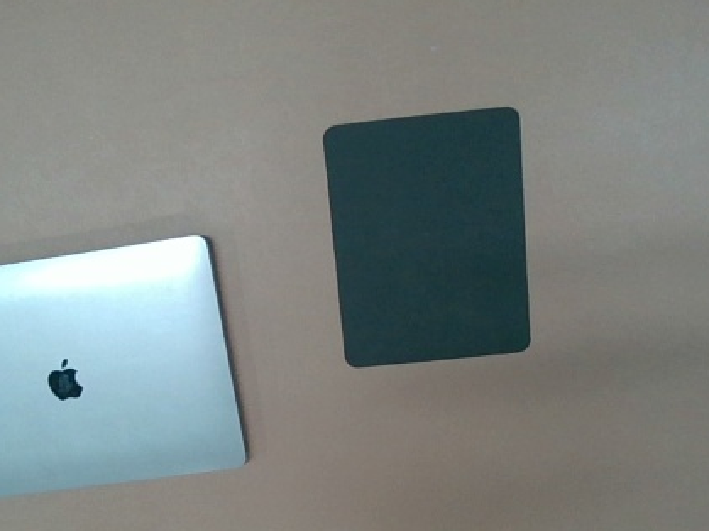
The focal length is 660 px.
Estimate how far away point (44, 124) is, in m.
0.56
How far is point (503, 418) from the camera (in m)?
0.60
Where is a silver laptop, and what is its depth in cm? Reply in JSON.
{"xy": [61, 372], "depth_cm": 58.9}
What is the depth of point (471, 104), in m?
0.54
